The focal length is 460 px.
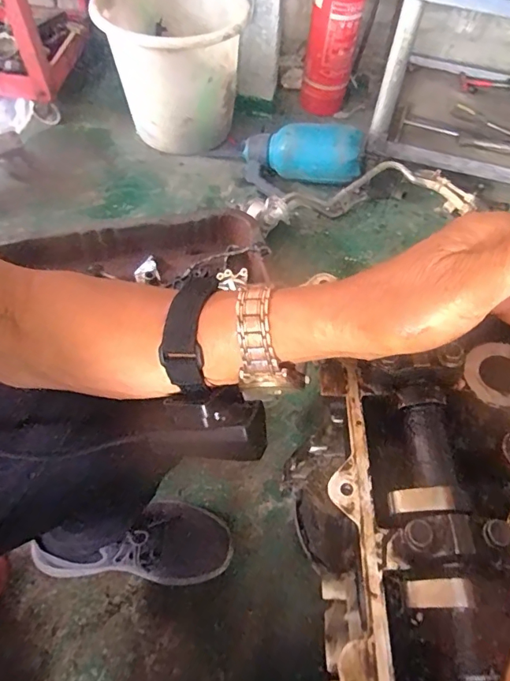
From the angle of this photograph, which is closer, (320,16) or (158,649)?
(158,649)

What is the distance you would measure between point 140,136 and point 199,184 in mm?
206

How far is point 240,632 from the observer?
638 millimetres

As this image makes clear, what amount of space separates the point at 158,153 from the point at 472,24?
0.826 meters

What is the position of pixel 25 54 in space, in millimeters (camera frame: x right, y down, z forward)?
(-492, -614, 984)

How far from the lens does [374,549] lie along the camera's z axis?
0.221m

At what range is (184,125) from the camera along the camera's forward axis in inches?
42.07

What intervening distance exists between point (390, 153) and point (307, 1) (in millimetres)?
458

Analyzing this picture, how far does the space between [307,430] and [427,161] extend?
0.648 metres

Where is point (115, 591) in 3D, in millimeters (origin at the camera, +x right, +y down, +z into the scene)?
(-185, 333, 660)

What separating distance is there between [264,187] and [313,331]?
0.909 meters

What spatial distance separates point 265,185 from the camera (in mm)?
1066

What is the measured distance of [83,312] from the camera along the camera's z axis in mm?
290

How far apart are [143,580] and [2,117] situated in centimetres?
106.4

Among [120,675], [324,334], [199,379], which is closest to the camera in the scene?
[324,334]

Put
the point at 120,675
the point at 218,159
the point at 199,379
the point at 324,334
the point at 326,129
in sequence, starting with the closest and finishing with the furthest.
the point at 324,334
the point at 199,379
the point at 120,675
the point at 326,129
the point at 218,159

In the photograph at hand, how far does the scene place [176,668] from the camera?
616mm

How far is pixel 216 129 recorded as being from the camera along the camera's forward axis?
1090mm

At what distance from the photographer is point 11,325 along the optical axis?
0.974 ft

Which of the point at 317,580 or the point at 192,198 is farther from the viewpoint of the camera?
the point at 192,198

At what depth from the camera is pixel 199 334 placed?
10.31 inches

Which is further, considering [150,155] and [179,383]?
[150,155]

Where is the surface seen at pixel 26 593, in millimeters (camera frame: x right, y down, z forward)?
(-298, 330, 654)
